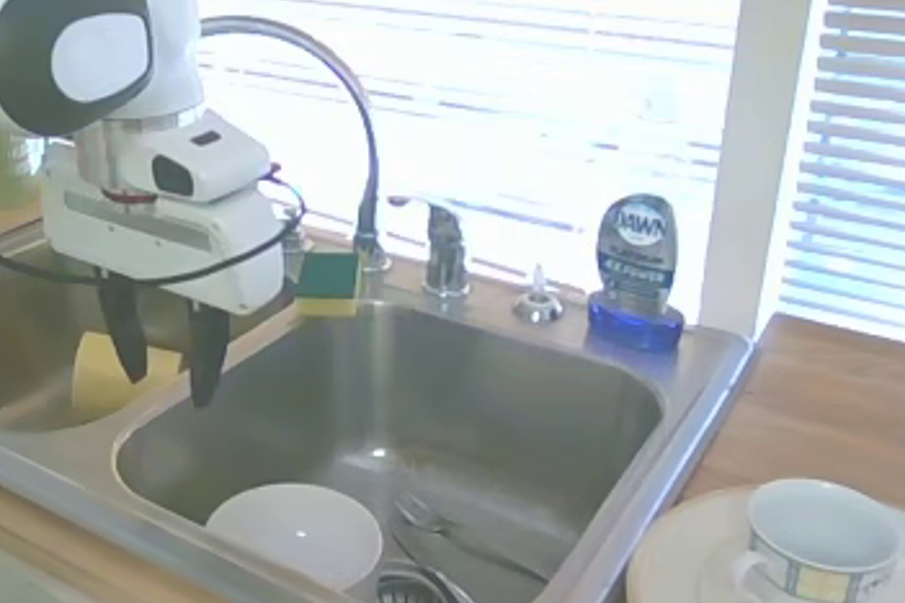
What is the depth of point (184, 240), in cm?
65.7
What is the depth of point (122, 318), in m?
0.74
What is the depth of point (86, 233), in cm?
71.5
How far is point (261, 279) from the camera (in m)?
0.64
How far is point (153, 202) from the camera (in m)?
0.66
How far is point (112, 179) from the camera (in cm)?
63.8
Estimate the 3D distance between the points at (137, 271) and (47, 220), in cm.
9.3
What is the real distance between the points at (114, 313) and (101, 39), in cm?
25.3
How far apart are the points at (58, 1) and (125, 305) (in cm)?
27.1
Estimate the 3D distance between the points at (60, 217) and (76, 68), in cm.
21.2
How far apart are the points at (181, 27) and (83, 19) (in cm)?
9.3
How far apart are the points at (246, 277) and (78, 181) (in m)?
0.15
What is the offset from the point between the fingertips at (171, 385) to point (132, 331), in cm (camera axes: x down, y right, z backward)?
-4.0, -2.9, -0.2
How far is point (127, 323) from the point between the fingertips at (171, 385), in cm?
5.6
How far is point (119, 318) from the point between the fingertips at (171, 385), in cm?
6.3
